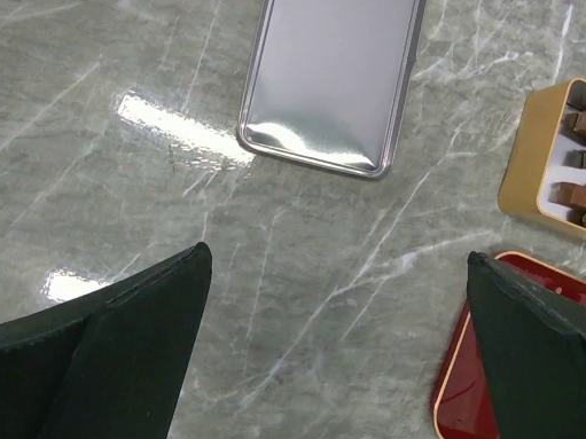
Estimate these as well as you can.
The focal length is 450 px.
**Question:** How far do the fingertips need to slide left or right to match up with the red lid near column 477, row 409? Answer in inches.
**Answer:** right: 4.4 inches

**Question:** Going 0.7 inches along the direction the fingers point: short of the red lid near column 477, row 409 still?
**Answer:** yep

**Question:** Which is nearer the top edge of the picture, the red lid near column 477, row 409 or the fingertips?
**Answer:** the fingertips

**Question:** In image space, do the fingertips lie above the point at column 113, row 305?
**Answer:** yep

